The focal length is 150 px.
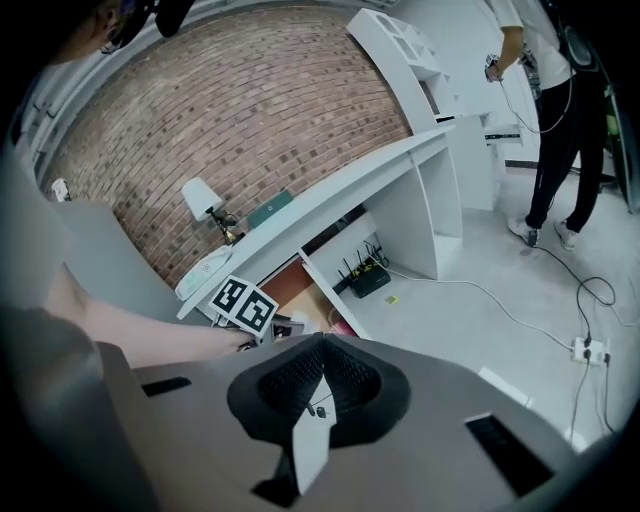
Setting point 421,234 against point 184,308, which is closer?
point 184,308

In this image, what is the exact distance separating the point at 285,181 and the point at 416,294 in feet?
3.59

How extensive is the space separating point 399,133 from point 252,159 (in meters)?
1.34

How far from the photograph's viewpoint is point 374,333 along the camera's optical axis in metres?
0.80

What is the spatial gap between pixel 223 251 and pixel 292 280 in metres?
0.23

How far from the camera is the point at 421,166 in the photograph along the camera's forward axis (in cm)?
76.3

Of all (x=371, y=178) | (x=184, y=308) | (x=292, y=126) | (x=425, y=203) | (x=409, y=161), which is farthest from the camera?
(x=292, y=126)

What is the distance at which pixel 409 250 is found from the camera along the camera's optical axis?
2.908 feet

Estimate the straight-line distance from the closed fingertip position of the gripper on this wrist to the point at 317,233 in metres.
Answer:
0.35

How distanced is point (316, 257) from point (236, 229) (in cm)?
52.9

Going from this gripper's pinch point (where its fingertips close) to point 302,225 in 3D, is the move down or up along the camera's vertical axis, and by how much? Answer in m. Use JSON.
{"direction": "up", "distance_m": 0.131}

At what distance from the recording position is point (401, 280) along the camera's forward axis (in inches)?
38.77

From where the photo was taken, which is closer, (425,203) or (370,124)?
(425,203)

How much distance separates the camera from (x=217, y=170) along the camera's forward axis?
720 millimetres

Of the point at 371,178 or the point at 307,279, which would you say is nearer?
the point at 371,178

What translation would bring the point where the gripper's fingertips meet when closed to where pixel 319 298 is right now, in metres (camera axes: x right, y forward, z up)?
(0.001, 0.399, -0.095)

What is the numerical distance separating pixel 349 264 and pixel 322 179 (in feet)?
2.15

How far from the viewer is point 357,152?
3.342ft

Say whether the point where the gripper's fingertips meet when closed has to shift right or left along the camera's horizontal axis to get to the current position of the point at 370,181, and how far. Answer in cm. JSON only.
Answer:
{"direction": "right", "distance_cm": 16.2}

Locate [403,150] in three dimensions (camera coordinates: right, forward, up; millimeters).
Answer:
(260, 388, 333)

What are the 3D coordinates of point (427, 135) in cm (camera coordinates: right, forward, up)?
(46.3, 47.4, 52.5)

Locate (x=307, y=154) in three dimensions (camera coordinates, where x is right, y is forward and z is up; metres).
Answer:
(-0.092, 0.894, 0.671)

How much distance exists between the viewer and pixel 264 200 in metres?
0.88

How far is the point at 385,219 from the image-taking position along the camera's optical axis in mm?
916

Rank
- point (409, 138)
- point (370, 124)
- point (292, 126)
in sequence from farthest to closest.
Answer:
point (370, 124)
point (292, 126)
point (409, 138)

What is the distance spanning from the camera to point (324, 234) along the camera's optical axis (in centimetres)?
103.8

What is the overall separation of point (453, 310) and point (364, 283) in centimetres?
60.4
